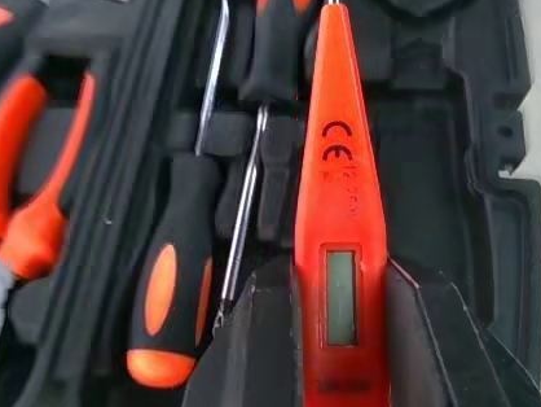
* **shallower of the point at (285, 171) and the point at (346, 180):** the point at (346, 180)
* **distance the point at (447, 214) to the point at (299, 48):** 4 inches
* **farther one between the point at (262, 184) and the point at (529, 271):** the point at (262, 184)
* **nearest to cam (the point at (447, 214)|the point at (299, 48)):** the point at (447, 214)
